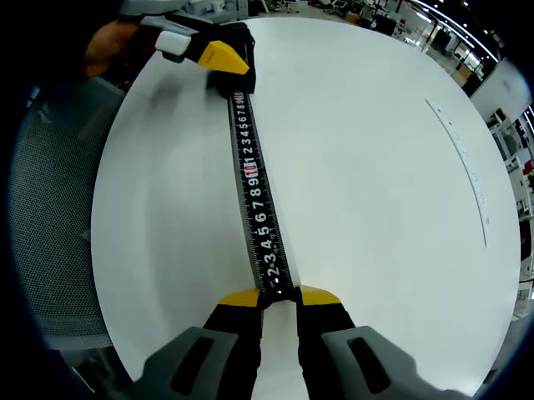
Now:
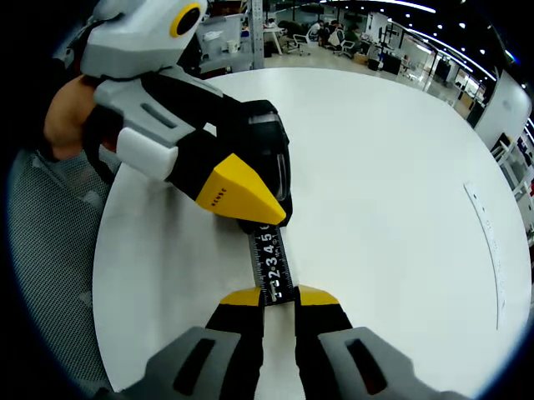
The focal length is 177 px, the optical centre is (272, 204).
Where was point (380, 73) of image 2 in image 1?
[373, 31]
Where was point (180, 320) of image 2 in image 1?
[172, 162]
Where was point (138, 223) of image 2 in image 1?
[145, 117]
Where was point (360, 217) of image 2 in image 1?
[313, 90]
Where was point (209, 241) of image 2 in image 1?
[200, 108]
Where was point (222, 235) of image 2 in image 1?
[210, 103]
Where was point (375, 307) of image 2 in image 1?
[331, 142]
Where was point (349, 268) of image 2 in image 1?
[304, 114]
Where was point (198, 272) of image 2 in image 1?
[191, 125]
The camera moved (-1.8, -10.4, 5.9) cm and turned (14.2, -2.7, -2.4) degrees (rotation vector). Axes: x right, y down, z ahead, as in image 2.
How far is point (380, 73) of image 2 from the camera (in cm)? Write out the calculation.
In image 1: (373, 31)
Lens distortion: too large to triangulate
Estimated depth ≈ 249.4 cm
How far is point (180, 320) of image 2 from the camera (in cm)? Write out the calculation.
In image 1: (172, 162)
Lens distortion: too large to triangulate
Estimated depth ≈ 10.9 cm
